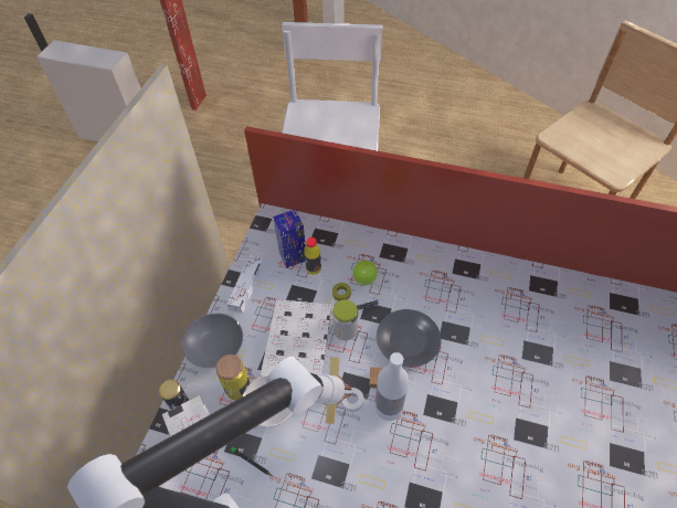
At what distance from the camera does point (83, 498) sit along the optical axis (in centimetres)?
68.5

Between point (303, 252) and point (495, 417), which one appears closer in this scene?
point (495, 417)

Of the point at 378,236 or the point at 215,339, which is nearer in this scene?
the point at 215,339

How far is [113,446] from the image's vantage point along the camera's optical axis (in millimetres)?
1716

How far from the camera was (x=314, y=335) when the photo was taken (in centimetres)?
157.1

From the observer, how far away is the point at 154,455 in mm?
748

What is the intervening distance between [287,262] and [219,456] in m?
0.614

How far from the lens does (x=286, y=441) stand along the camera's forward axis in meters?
1.413

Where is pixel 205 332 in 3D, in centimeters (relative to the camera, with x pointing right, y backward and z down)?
(-39.4, -160.0, 23.4)

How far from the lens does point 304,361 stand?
152.2cm

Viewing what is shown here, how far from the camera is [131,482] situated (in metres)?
0.714

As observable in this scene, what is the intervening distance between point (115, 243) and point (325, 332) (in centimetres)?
63.9

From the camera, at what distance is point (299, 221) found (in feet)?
5.311

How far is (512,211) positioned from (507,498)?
0.782 meters

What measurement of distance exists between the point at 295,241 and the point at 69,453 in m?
0.869

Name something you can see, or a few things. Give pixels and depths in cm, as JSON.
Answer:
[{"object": "can", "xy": [172, 393], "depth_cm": 135.5}, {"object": "jar", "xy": [232, 376], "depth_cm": 136.3}, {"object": "bottle", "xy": [313, 256], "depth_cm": 164.7}, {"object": "book", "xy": [298, 335], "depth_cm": 157.2}]

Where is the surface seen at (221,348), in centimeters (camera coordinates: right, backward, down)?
(-34.2, -157.1, 27.5)

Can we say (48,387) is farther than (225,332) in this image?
No
